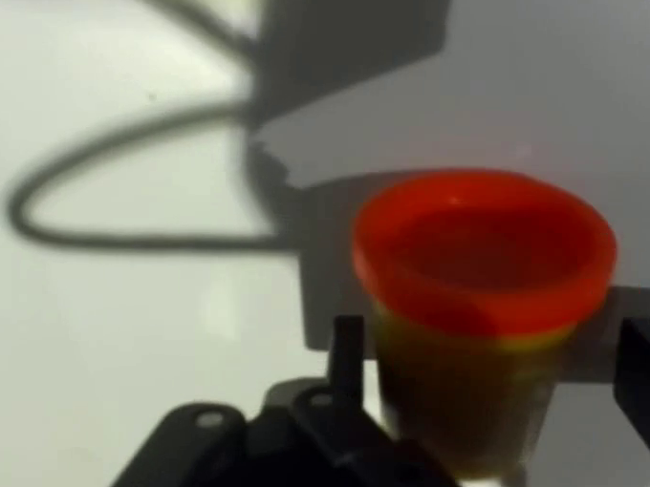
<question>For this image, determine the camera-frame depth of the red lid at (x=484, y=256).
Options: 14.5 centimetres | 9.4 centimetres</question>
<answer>14.5 centimetres</answer>
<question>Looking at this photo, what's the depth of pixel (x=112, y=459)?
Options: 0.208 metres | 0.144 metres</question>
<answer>0.208 metres</answer>
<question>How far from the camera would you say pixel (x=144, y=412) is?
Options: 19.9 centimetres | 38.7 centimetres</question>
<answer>19.9 centimetres</answer>
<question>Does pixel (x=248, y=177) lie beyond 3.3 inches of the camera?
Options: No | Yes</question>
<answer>Yes</answer>
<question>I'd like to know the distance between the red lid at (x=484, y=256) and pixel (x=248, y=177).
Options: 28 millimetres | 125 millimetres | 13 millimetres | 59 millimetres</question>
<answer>59 millimetres</answer>
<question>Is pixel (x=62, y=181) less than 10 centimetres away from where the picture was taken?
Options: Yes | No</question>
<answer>No</answer>
